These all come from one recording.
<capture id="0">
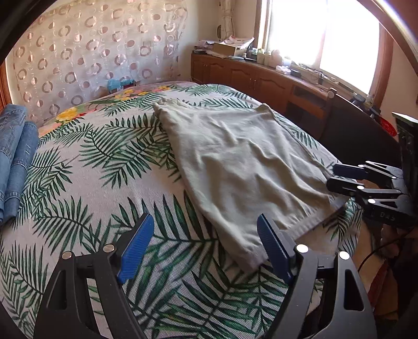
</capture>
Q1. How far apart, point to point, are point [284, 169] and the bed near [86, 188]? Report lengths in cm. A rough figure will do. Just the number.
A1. 24

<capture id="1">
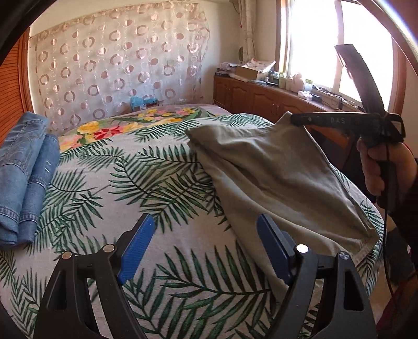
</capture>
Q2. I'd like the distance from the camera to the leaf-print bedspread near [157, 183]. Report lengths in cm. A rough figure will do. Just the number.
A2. 21

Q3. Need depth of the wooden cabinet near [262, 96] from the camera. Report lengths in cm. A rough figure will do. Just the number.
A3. 134

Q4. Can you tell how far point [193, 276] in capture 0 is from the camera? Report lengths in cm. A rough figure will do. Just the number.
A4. 11

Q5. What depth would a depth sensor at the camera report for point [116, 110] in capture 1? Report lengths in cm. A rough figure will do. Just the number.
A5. 157

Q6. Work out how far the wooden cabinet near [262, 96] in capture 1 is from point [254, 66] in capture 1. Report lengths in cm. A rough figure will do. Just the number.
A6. 48

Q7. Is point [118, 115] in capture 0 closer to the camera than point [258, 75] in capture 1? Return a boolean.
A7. True

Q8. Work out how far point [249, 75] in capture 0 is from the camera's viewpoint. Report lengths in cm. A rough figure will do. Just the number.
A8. 121

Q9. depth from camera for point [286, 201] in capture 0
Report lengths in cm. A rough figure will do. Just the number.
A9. 15

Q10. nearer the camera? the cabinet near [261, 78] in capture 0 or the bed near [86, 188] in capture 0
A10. bed

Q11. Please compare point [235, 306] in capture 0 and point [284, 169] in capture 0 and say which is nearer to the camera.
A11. point [235, 306] in capture 0

